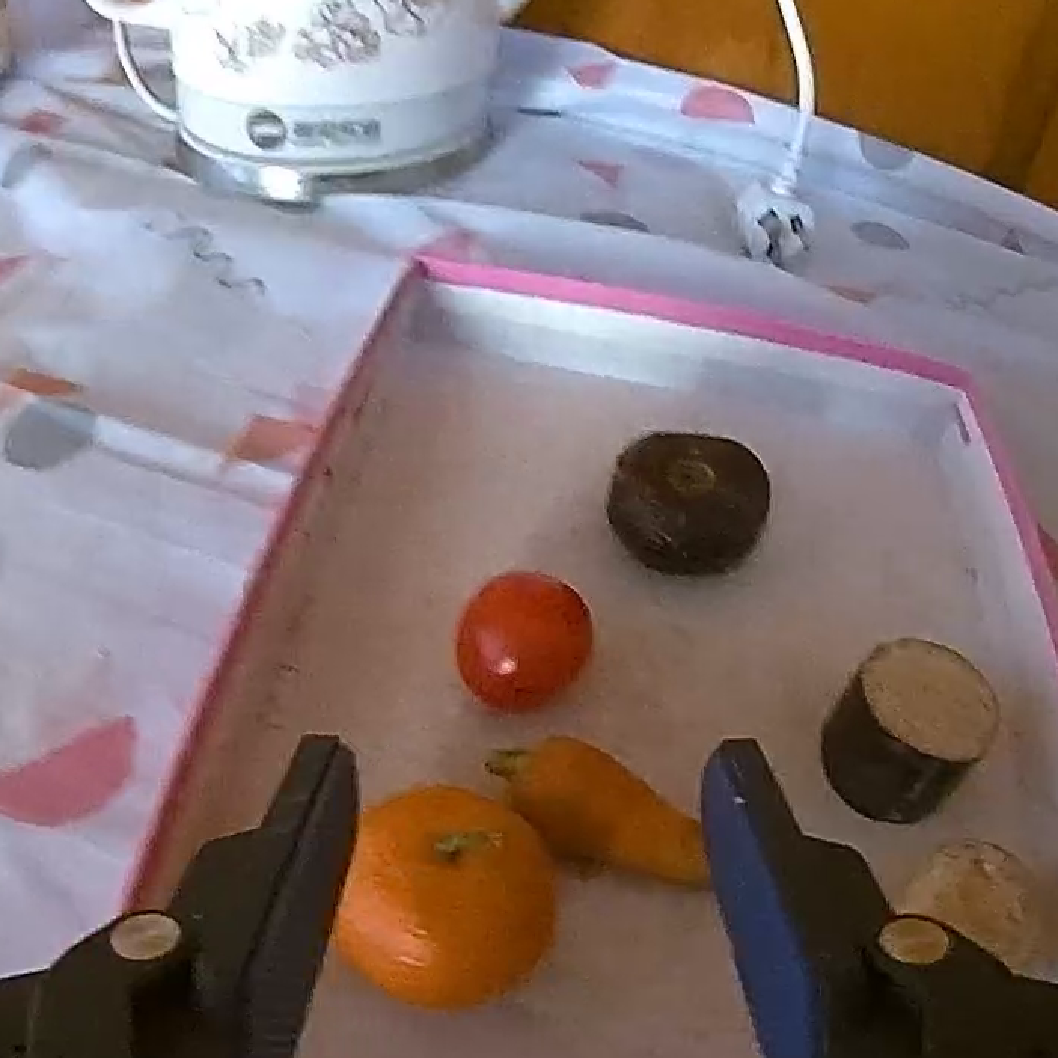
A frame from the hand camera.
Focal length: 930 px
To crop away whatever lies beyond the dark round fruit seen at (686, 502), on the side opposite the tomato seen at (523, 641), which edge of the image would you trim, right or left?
right
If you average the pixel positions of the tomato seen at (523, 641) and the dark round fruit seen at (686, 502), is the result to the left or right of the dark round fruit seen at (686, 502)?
left
